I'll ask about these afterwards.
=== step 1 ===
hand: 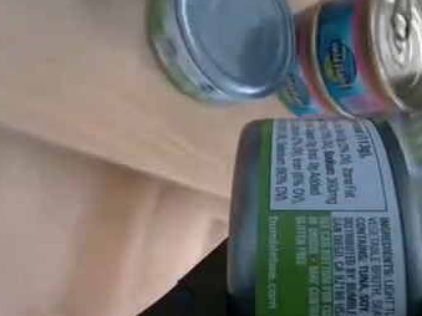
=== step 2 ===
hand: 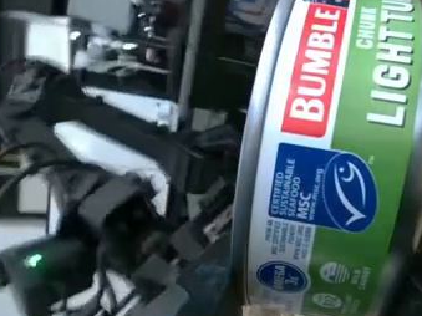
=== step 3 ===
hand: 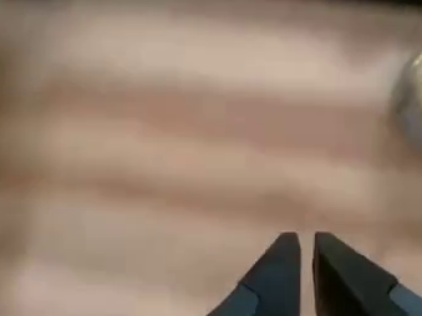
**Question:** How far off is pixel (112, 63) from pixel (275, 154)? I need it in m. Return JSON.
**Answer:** {"result_m": 0.114}

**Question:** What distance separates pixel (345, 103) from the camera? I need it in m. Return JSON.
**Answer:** {"result_m": 0.225}

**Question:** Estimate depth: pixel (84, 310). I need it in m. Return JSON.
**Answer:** {"result_m": 0.226}

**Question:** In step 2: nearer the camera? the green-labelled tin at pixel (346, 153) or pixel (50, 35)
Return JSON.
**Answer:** {"result": "green-labelled tin at pixel (346, 153)"}

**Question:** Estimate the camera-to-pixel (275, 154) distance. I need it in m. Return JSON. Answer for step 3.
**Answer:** {"result_m": 0.226}

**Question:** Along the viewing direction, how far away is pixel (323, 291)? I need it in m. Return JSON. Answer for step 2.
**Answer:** {"result_m": 0.082}

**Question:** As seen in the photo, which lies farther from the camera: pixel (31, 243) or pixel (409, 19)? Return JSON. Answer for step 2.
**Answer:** {"result": "pixel (31, 243)"}

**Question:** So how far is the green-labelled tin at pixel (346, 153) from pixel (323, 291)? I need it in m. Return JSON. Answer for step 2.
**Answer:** {"result_m": 0.031}

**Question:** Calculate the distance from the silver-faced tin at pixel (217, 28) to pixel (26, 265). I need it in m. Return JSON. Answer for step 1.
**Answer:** {"result_m": 0.162}

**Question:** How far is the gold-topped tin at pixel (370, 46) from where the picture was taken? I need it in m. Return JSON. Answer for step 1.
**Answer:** {"result_m": 0.222}

